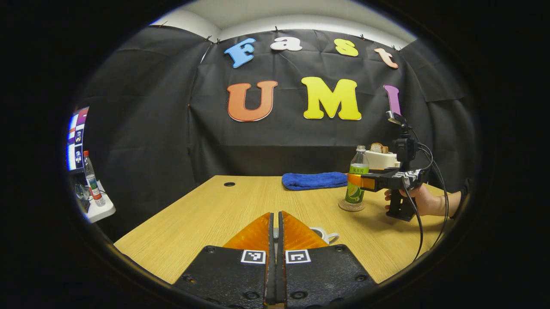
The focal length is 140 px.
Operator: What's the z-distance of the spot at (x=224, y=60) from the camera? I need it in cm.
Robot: 71.7
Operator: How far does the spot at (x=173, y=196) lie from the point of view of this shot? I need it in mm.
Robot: 652
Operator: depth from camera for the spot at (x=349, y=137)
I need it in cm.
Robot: 68.8
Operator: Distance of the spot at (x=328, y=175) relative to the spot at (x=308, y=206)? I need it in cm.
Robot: 28.0
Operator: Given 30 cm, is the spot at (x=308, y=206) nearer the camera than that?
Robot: no
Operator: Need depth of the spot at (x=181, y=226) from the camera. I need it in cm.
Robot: 25.1
